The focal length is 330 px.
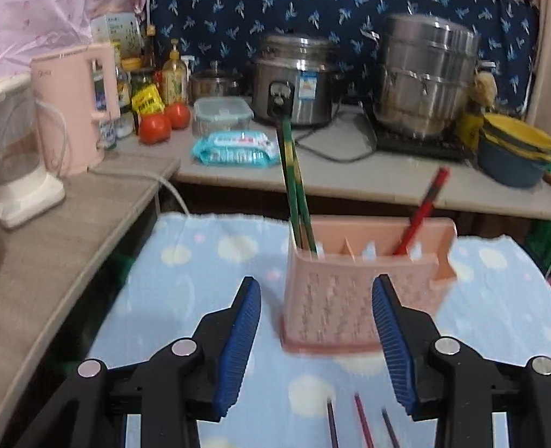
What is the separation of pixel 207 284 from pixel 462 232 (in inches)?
28.08

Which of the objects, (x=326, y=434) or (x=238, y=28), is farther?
(x=238, y=28)

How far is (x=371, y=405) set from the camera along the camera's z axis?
300 mm

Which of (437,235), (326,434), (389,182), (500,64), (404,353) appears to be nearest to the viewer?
(404,353)

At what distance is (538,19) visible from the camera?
2.438 feet

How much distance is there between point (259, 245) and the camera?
1.672 feet

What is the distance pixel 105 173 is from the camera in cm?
58.7

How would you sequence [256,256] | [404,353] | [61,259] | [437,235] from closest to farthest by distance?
[404,353], [437,235], [61,259], [256,256]

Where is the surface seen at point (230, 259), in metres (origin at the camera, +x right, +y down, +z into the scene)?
(-0.066, 0.052, 0.477)

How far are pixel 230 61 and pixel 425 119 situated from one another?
73.3 centimetres

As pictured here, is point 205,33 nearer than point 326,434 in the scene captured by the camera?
No

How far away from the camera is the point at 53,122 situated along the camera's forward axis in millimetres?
500

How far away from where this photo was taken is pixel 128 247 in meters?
0.506

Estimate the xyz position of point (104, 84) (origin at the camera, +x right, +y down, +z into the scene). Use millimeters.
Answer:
(-332, -253, 530)

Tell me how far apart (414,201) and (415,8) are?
735mm

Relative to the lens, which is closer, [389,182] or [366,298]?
[366,298]

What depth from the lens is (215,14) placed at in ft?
3.258

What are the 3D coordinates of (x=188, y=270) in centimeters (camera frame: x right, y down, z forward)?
(-12.1, 6.5, 44.8)

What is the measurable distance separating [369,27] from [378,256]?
925 mm

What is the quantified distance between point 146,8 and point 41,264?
1.063 meters

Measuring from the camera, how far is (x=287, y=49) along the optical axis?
789 millimetres

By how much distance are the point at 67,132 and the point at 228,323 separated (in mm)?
615

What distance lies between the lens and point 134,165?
623 millimetres
